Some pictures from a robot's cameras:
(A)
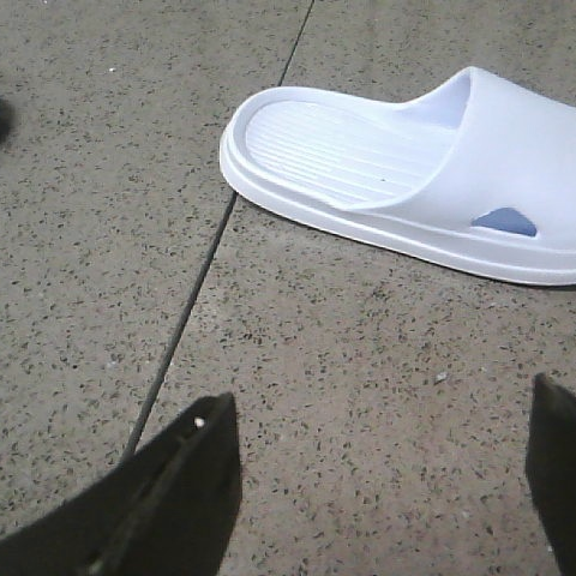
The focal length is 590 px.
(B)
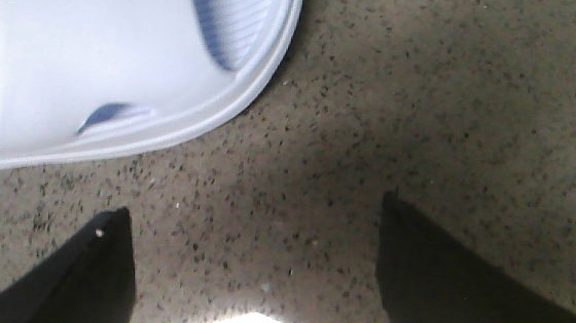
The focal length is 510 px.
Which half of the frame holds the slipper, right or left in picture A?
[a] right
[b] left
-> a
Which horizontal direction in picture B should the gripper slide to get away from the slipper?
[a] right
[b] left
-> a
